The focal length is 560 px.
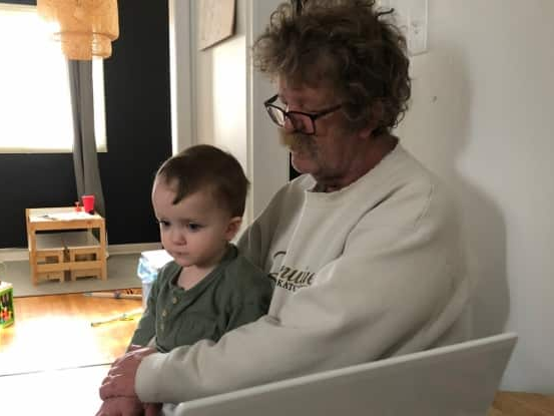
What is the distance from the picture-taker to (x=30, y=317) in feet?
10.9

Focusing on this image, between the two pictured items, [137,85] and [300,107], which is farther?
[137,85]

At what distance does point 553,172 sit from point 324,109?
40 cm

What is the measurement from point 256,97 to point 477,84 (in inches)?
37.3

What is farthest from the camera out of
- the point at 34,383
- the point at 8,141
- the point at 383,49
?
the point at 8,141

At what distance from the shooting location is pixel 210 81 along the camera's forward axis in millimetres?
2491

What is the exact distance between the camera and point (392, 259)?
81 cm

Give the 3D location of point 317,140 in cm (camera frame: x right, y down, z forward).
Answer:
(7, -12, 101)

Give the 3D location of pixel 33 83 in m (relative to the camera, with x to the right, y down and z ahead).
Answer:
(-2.09, -1.07, 4.80)

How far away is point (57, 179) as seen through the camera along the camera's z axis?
4905 millimetres

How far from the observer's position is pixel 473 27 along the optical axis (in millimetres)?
1104

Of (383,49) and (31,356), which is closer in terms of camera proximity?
(383,49)

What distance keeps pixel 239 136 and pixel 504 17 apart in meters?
1.20

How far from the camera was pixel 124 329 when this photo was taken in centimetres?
316

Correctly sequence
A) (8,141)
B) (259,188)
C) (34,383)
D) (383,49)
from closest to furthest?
(383,49), (259,188), (34,383), (8,141)

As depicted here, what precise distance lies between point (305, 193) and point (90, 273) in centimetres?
343

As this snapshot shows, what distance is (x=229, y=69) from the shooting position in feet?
7.13

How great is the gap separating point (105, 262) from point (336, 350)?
375cm

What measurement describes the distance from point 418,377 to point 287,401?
0.57 ft

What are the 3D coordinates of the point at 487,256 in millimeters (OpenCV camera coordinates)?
(418, 95, 1112)

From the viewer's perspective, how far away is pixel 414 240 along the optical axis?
2.69ft

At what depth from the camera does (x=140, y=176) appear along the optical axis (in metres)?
5.15

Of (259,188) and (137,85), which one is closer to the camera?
(259,188)
